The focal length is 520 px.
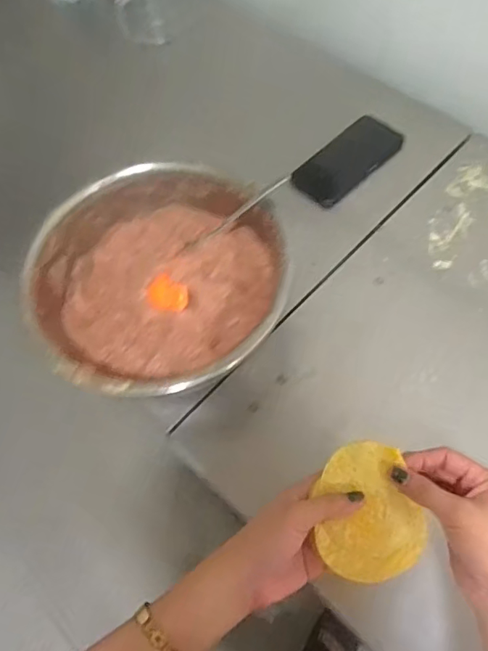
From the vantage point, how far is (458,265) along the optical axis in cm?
63.9

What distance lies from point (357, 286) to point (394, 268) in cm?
5.4

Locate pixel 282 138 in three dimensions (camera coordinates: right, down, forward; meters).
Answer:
(0.066, -0.313, 0.874)

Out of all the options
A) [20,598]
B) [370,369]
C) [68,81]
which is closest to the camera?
[370,369]

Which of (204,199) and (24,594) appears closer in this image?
(204,199)

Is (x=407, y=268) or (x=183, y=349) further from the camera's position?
(x=407, y=268)

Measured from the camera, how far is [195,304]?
0.532m

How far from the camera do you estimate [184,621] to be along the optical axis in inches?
13.81

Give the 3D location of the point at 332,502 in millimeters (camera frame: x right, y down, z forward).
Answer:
(67, 133, 385)

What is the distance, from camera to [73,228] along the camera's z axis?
602 millimetres

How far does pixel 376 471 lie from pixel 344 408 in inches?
7.29

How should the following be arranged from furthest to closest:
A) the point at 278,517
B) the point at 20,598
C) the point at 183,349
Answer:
the point at 20,598 → the point at 183,349 → the point at 278,517

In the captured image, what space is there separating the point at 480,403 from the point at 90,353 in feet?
1.438

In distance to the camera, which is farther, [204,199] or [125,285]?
[204,199]

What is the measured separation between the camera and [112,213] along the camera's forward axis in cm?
63.2

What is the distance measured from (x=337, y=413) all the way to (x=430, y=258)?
23.4cm

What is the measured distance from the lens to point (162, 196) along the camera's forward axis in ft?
2.114

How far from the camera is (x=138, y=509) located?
1.384m

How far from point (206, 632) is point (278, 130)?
0.756m

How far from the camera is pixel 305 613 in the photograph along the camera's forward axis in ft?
3.792

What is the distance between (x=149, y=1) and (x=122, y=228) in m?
0.466

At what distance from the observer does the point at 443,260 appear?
64.4 centimetres

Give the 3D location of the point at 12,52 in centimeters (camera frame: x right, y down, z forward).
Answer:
(-74.0, -87.4, 168.8)
